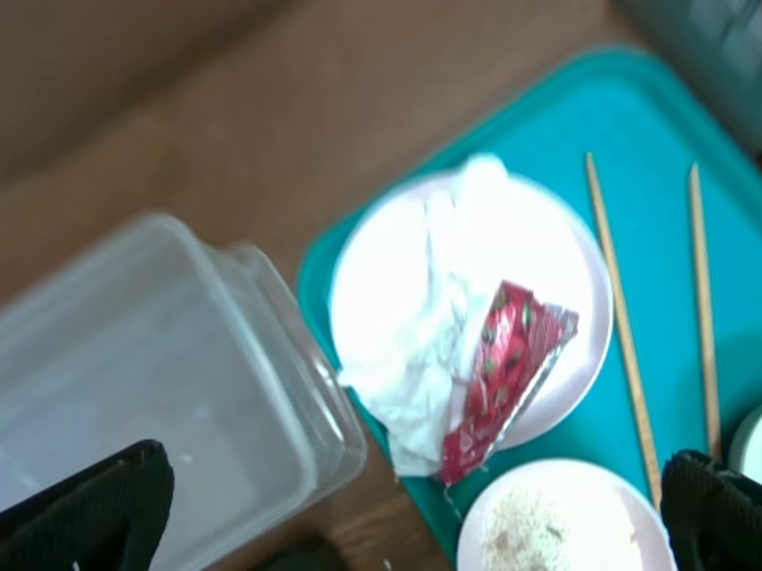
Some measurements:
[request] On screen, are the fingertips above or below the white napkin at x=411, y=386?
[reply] Below
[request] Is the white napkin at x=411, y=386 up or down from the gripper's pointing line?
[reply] Down
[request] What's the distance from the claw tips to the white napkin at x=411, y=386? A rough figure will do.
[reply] Around 25 cm
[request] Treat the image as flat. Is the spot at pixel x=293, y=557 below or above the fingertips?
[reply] Below
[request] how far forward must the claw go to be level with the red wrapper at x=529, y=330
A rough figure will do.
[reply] Around 22 cm
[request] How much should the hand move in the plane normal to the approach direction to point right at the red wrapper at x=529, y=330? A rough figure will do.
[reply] Right by 7 cm, then down by 10 cm
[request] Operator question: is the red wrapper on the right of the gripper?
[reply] Yep
